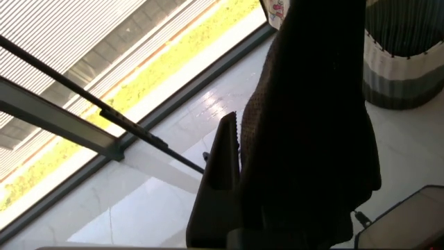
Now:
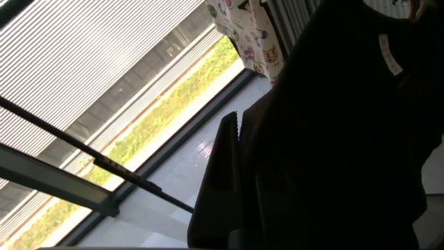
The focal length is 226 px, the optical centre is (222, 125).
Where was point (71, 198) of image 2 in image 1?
[76, 139]
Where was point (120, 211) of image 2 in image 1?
[125, 157]
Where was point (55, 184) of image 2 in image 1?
[61, 124]
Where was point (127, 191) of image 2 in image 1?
[133, 139]
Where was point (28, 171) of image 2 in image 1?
[34, 109]
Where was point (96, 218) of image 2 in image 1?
[101, 160]
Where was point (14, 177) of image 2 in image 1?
[20, 114]
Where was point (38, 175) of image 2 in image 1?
[44, 114]
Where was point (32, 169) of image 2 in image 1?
[37, 107]
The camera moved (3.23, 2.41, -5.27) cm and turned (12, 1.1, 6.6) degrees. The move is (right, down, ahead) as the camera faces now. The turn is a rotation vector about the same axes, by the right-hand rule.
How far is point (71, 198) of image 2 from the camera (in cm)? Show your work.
In image 1: (76, 139)
Lens distortion: small
With the camera's turn undone = (76, 139) rotated by (-12, -1.1, -6.6) degrees = (69, 207)
Disparity in y = 207 − 198 = 9 px, too small to triangulate
Depth ≈ 116.4 cm
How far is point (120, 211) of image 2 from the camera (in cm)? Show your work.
In image 1: (125, 157)
Lens distortion: small
With the camera's turn undone = (125, 157) rotated by (-12, -1.1, -6.6) degrees = (121, 220)
Disparity in y = 220 − 211 = 9 px, too small to triangulate
Depth ≈ 137.4 cm
